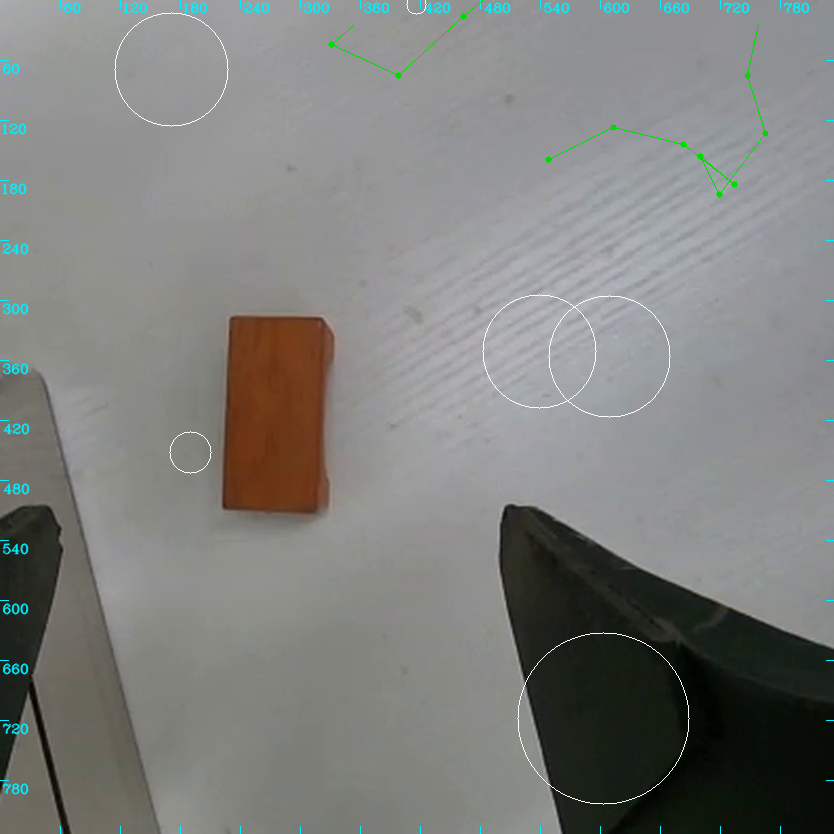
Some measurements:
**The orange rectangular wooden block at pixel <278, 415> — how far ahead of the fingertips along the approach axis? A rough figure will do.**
8 cm

